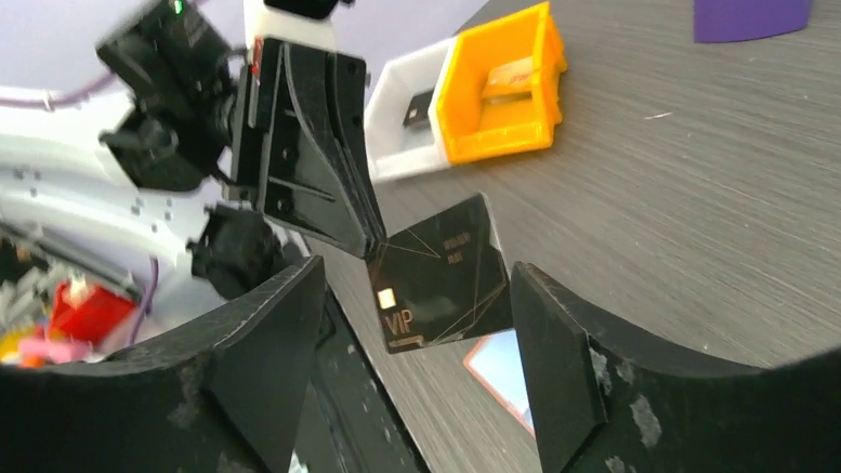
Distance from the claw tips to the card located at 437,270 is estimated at 2 inches.
